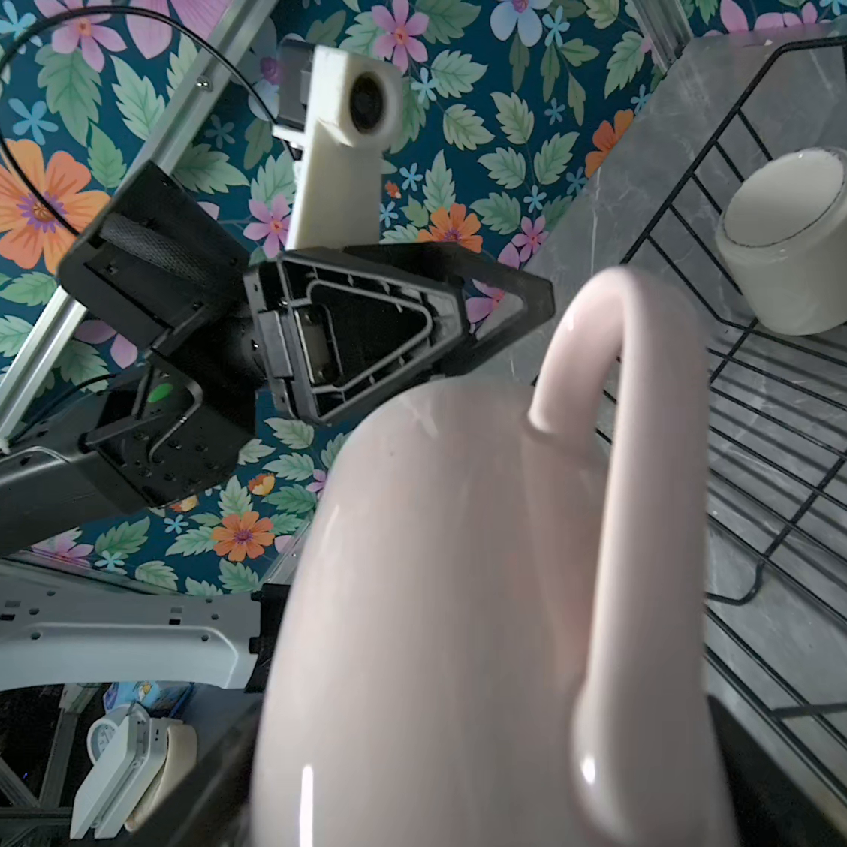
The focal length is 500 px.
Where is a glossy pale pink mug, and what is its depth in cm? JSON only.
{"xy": [487, 752], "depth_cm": 5.8}
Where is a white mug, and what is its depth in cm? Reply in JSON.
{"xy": [798, 233], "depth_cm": 29.5}
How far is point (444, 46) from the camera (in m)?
0.579
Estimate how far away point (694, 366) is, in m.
0.066
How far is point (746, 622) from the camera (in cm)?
32.8
